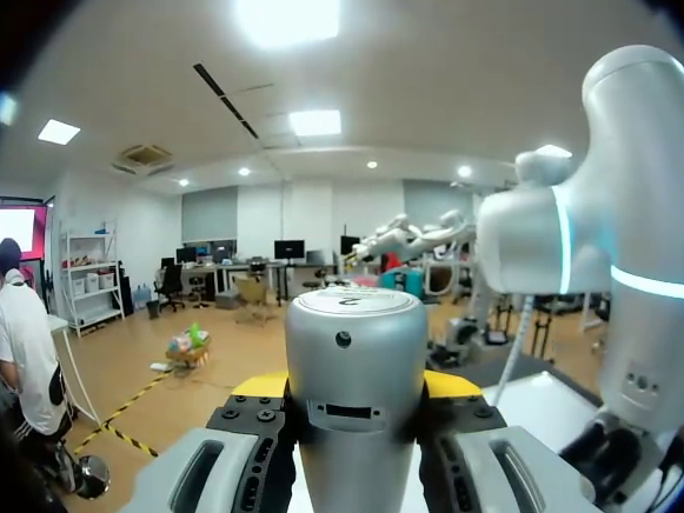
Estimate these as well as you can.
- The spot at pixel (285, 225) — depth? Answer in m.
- 4.885 meters
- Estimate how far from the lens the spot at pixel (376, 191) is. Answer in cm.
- 476.4 centimeters
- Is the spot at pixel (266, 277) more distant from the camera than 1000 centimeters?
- no
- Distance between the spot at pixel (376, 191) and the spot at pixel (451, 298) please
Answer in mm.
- 2564 millimeters
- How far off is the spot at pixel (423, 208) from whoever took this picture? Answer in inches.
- 186.7 inches
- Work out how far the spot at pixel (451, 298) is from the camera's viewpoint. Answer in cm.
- 444.7 centimeters
